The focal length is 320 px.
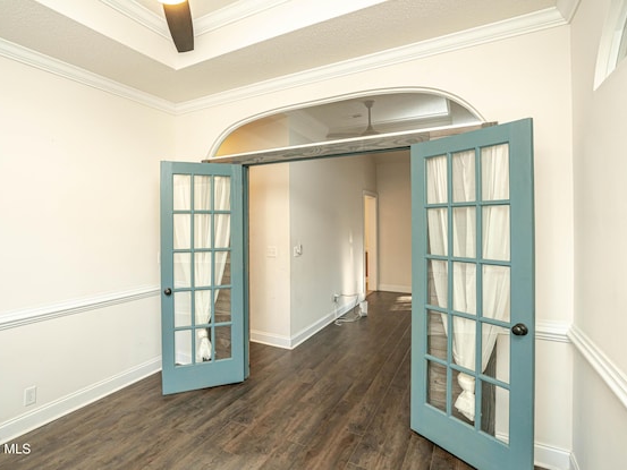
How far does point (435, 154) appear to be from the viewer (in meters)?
2.20

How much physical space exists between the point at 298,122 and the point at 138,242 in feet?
6.34

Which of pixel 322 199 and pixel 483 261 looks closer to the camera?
pixel 483 261

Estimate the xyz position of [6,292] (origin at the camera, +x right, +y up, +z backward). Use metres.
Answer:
(-2.19, -0.41, -2.16)

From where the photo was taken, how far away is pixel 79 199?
8.52ft

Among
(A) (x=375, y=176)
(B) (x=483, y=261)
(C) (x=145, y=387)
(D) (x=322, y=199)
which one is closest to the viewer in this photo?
(B) (x=483, y=261)

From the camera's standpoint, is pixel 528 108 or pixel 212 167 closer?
pixel 528 108

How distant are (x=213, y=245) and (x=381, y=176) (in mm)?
5582

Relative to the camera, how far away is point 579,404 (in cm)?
192

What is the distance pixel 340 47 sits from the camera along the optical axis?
2.39 meters

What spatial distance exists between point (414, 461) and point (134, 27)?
141 inches

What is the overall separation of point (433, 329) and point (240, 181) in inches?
81.6

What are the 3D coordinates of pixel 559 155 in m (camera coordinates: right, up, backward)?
(1.49, 0.48, -2.06)

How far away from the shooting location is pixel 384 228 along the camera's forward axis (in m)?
7.78

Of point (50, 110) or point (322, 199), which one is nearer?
point (50, 110)

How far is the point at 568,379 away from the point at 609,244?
0.99m

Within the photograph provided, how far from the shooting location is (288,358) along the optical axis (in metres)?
3.71

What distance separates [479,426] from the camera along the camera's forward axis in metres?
2.06

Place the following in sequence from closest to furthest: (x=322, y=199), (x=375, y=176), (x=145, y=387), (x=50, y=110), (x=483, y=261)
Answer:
(x=483, y=261) → (x=50, y=110) → (x=145, y=387) → (x=322, y=199) → (x=375, y=176)

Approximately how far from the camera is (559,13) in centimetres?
203

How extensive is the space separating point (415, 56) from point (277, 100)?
1.19 meters

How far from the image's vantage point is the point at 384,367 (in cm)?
352

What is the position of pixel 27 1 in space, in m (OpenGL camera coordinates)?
(-1.67, 1.37, -1.78)
